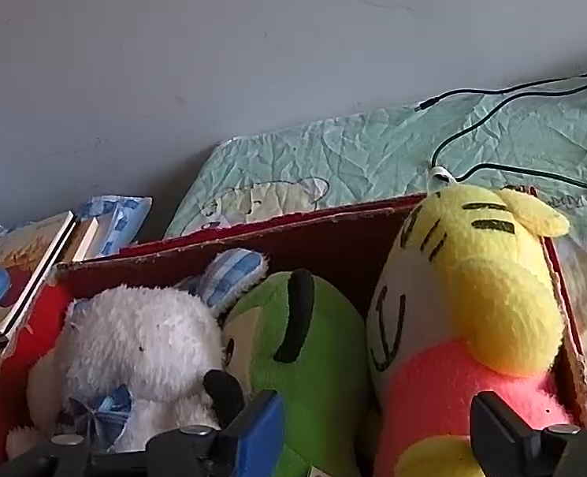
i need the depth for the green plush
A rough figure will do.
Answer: Around 241 millimetres.
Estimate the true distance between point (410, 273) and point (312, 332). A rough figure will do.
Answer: My estimate is 49 millimetres.
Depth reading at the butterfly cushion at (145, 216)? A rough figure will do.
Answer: I can't see the butterfly cushion here.
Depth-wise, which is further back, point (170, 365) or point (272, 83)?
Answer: Point (272, 83) is further.
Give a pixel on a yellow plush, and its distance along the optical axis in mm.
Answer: (477, 301), 185 millimetres
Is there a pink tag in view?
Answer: No
